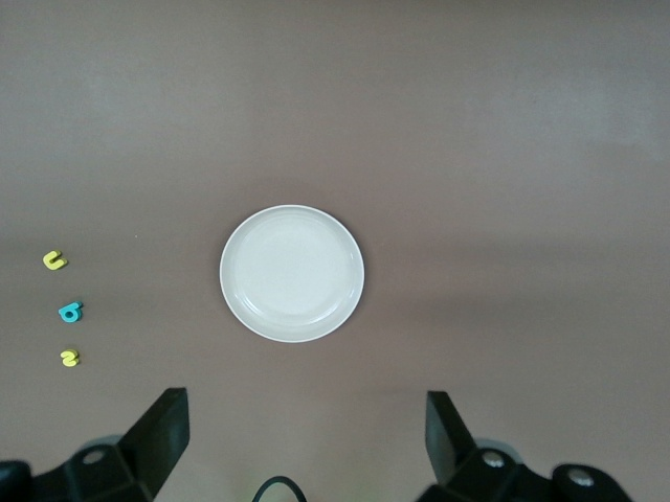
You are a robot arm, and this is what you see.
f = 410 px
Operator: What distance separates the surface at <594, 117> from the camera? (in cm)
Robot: About 54.5 cm.
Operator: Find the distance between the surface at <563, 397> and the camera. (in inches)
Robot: About 25.1 in.
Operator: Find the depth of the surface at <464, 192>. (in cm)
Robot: About 56.4 cm.
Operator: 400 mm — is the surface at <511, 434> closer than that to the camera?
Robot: No.
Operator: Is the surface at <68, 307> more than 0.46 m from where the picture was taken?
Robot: Yes.
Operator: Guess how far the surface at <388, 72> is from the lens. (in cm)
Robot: About 52.5 cm.
